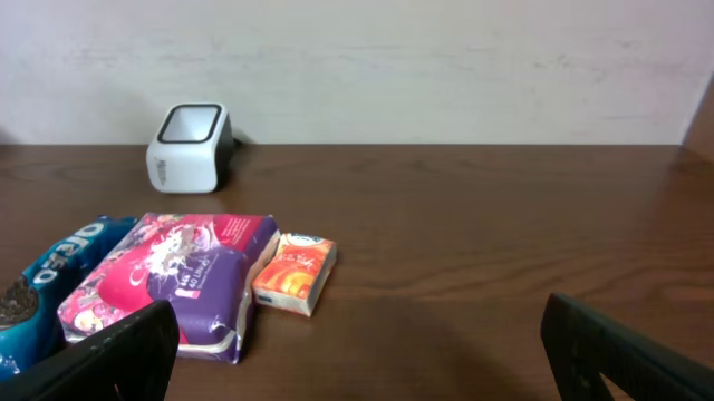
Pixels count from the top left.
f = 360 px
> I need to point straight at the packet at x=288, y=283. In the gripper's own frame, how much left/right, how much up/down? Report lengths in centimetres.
Left by 5.3cm, down by 11.0cm.
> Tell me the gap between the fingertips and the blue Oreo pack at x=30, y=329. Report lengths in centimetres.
About 27.9cm.
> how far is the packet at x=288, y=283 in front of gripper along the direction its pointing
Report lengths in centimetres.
About 16.3cm.
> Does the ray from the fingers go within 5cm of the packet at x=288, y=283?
Nope.
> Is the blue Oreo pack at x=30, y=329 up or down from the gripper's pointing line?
Down.
